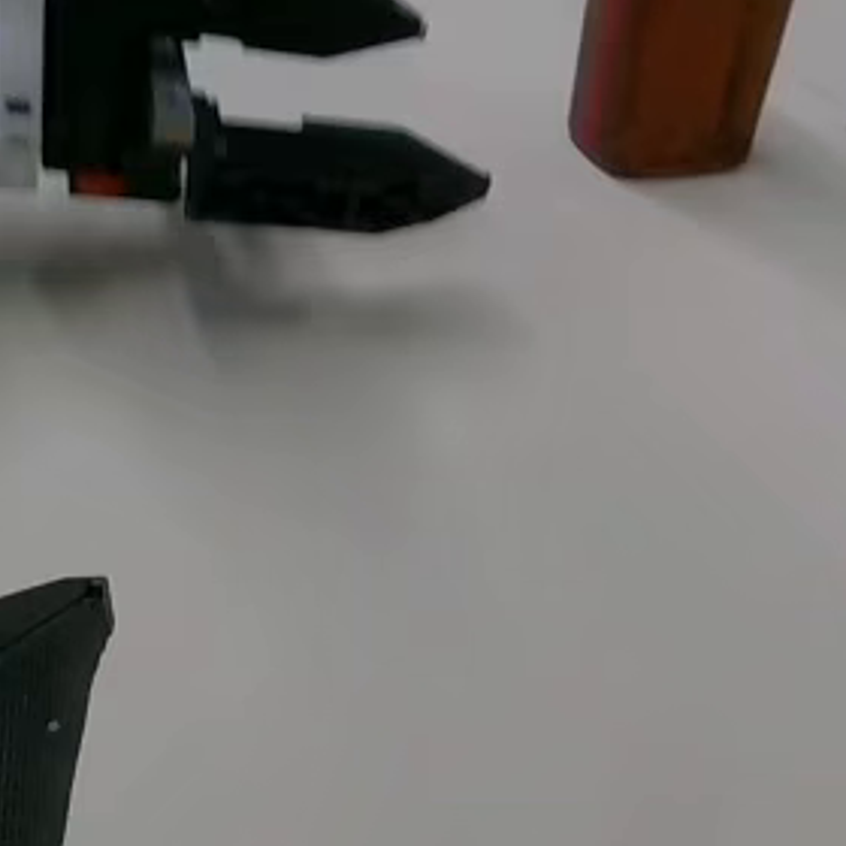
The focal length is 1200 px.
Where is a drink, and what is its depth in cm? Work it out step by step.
Pixel: (681, 31)
Opposite edges: (584, 49), (769, 76)
Apparent size = √((769 - 584)² + (76 - 49)²) = 187 px
Physical size ≈ 6.3 cm
Depth = focal length · physical size / apparent size = 1200 · 6.3 / 187 = 40.4 cm
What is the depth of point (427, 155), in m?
0.30
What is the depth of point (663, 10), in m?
0.36
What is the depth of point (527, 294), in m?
0.33
